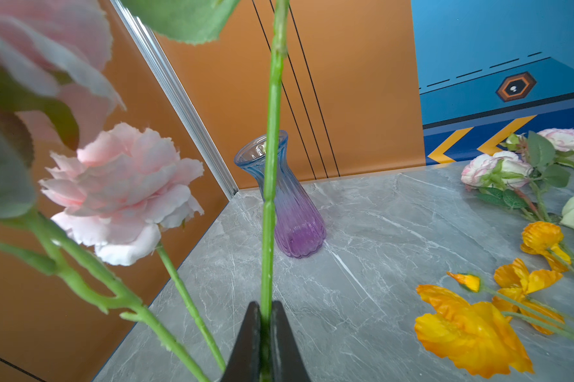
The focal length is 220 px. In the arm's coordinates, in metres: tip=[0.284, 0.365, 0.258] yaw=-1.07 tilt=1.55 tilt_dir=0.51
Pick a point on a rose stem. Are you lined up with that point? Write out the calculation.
Rose stem: pixel (274, 100)
Where the gripper would land, going straight down: below the image
Offset right in the image ≈ 0.038 m
Offset up in the image ≈ 0.022 m
Image right, in the arm's axes = (cos(yaw), sin(yaw)) = (cos(-1.07), sin(-1.07)) = (0.480, -0.877)
Image up, in the arm's axes = (-sin(yaw), cos(yaw)) = (0.877, 0.480)
Move = offset right · image right + offset up · image up = 0.038 · (0.480, -0.877) + 0.022 · (0.877, 0.480) = (0.038, -0.023) m
New position = tip + move = (0.284, 0.365) + (0.038, -0.023) = (0.322, 0.342) m
Length of the move = √(0.038² + (-0.023)²) = 0.044 m
Lined up (within 0.02 m)? 0.044 ≥ 0.02, so no
